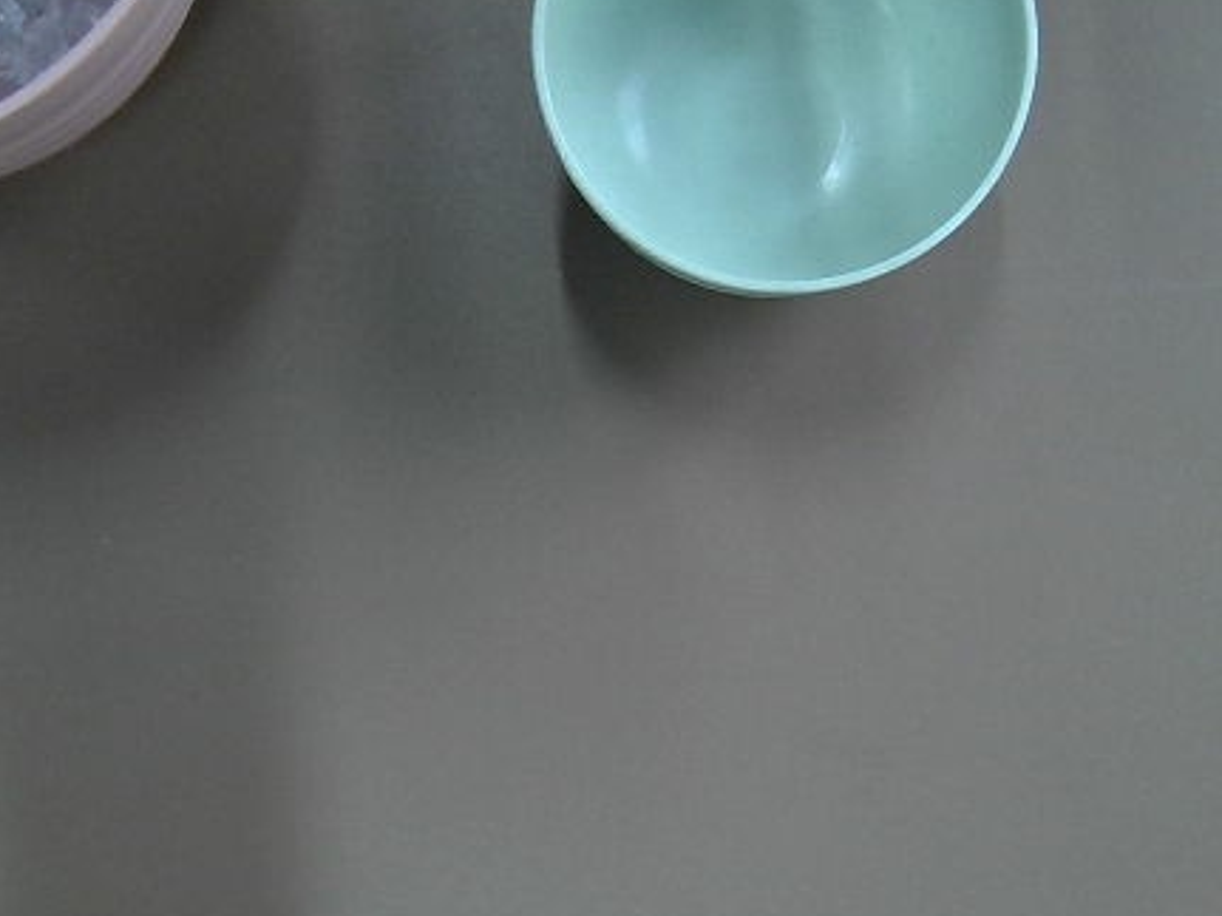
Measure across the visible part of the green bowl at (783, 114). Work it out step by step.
Actual span ≈ 12.9 cm
Edge pixels: (545, 116), (1024, 116)
Span in the image = 1024 − 545 = 479 px
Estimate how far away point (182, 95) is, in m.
0.403
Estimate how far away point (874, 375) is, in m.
0.406
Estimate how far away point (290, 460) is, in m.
0.402
